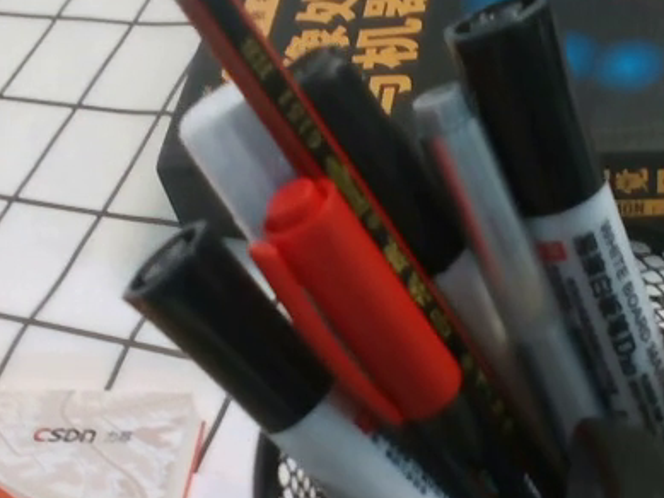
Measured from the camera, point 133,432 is 27.1 centimetres away.
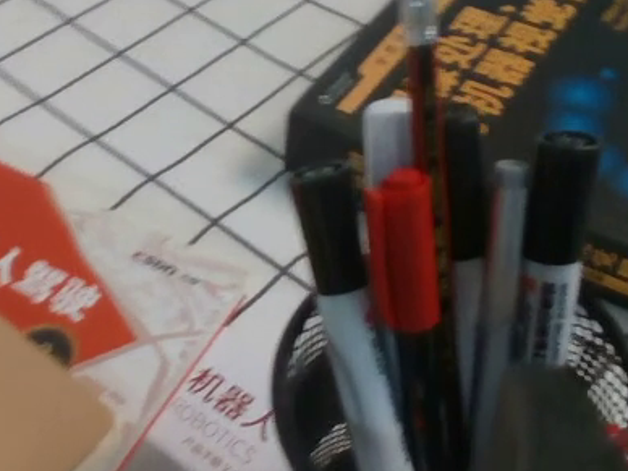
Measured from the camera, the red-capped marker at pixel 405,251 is 23.0 centimetres away.
